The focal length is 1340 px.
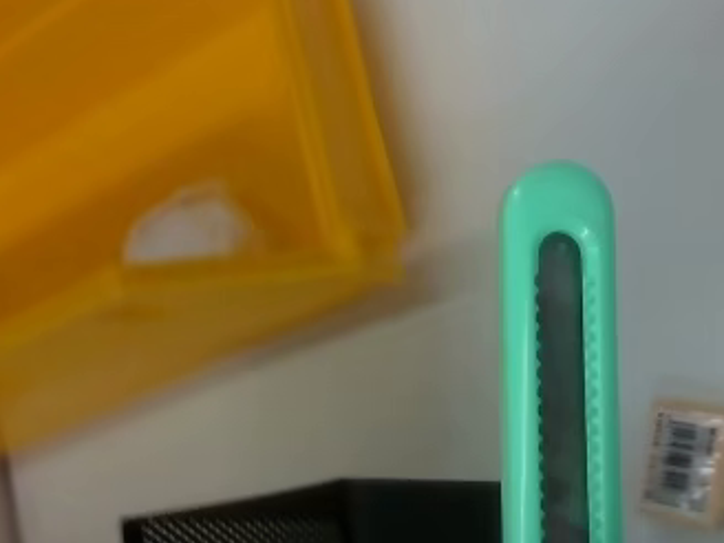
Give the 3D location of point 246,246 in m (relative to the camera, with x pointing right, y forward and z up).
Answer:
(-0.037, 0.425, 0.008)

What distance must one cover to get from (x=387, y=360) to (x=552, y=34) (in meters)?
0.110

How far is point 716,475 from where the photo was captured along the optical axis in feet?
1.158

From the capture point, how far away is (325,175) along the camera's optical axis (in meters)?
0.372

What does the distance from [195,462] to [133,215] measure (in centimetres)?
9.6

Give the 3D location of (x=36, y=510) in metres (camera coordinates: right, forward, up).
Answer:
(-0.124, 0.503, -0.092)

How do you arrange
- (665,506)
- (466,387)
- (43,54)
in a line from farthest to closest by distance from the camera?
(43,54)
(466,387)
(665,506)

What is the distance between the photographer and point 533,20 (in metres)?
0.415

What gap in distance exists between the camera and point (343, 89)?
401 millimetres

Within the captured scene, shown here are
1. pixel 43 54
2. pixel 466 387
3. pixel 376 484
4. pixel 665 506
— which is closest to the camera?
pixel 376 484

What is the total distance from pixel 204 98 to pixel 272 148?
1.49 inches

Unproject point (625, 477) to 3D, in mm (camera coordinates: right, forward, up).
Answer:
(74, 386, -58)

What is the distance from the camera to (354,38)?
0.415 meters

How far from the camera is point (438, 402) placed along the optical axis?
0.414 metres

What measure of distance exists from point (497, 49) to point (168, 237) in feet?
0.381

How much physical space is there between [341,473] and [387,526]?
0.126 metres

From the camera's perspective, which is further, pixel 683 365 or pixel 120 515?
pixel 120 515

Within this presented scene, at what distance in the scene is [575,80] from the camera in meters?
0.404

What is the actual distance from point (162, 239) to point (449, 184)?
0.091 meters

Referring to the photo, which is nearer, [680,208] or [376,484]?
[376,484]

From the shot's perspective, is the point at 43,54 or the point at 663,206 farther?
the point at 43,54

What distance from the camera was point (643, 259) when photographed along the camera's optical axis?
0.385 metres

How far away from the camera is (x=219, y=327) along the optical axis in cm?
39.9
